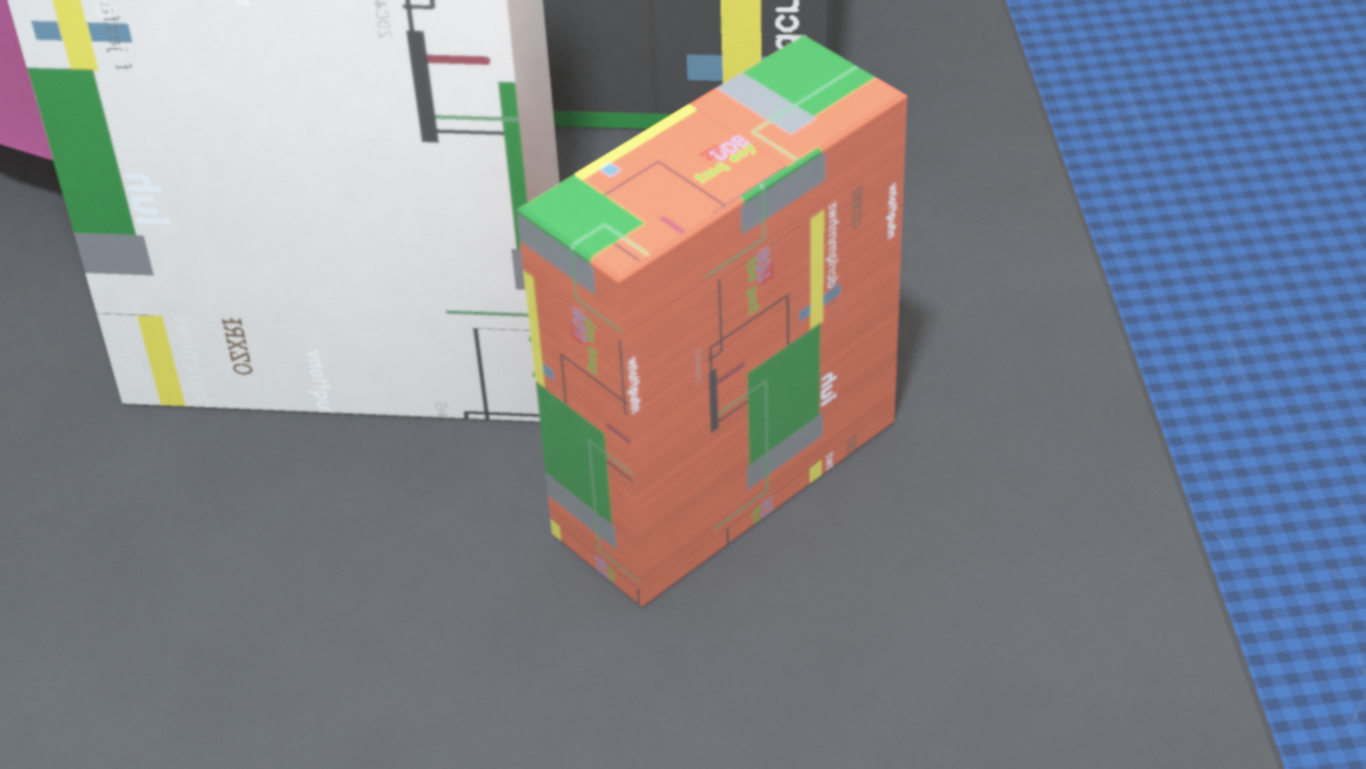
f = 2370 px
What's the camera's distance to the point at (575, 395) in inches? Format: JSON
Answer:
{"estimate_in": 17.8}
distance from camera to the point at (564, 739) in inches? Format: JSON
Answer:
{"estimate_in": 18.0}
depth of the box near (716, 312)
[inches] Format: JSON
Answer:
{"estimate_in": 17.5}
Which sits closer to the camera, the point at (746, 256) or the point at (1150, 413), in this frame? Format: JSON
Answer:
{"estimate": "point at (746, 256)"}
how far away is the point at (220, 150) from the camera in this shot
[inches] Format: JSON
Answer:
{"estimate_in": 18.5}
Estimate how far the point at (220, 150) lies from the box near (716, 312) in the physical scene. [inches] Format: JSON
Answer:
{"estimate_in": 4.2}
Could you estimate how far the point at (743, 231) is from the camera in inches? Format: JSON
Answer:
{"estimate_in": 17.2}
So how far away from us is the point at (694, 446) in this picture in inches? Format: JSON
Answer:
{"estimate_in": 18.2}
